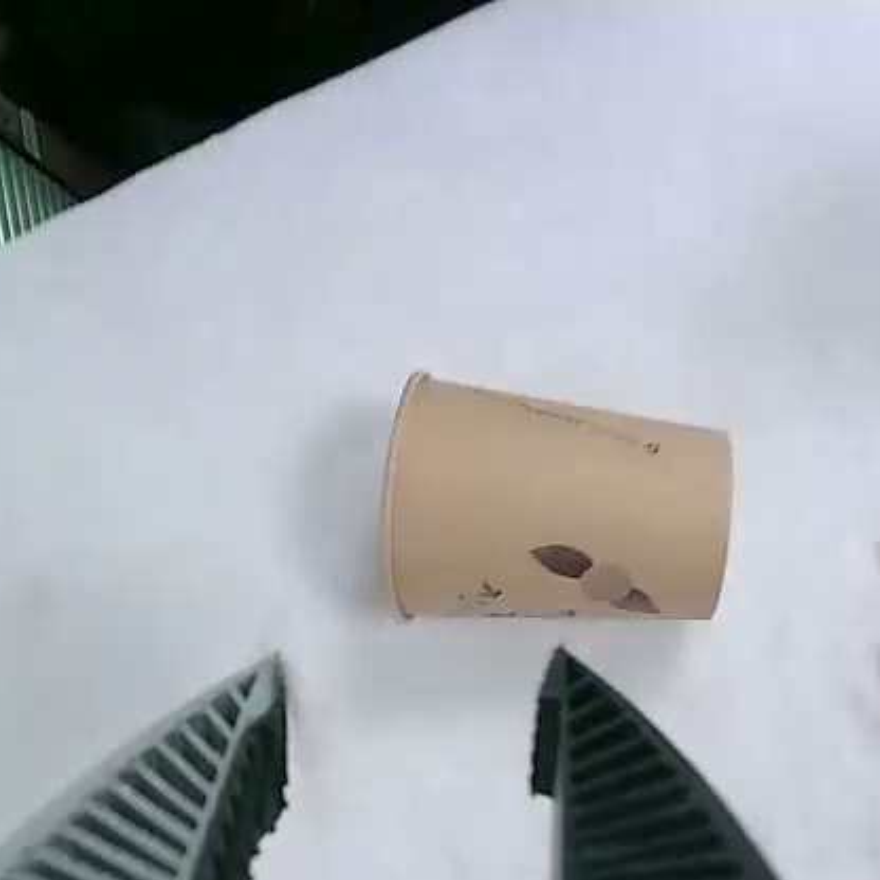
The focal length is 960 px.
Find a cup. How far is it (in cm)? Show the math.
Location: (559, 504)
Opposite edges: (383, 494), (731, 513)
Span in the image = √((731 - 383)² + (513 - 494)²) = 349 px
Physical span ≈ 8.1 cm
Depth = focal length · physical span / span in the image = 960 · 8.1 / 349 = 22.3 cm
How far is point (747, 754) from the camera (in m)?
0.253
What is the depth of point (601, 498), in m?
0.225
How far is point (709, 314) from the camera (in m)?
0.271
